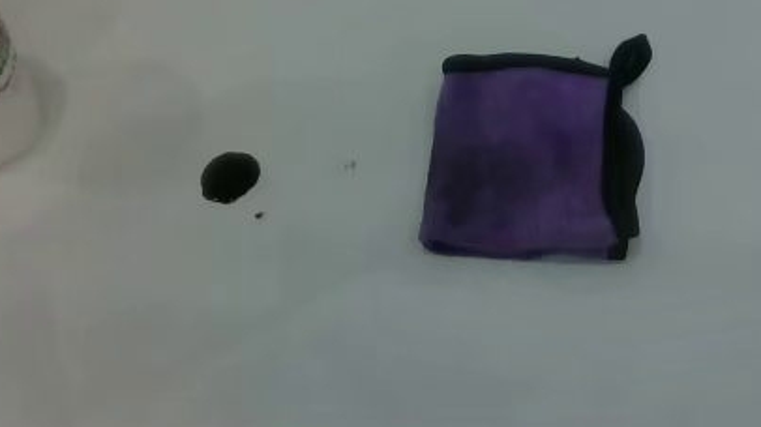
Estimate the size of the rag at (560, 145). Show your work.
Actual size ≈ 11.1 cm
Edges: (433, 137), (644, 151)
Size in the image = √((644 − 433)² + (151 − 137)²) = 211 px
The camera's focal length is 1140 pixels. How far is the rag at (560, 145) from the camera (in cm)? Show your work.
Depth = focal length × actual size / size in the image = 1140 × 11.1 / 211 = 60.0 cm
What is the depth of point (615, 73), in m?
0.619
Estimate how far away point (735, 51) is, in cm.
62.8
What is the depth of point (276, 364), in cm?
54.9
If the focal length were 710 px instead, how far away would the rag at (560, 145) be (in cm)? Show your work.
Depth = focal length × actual size / size in the image = 710 × 11.1 / 211 = 37.4 cm
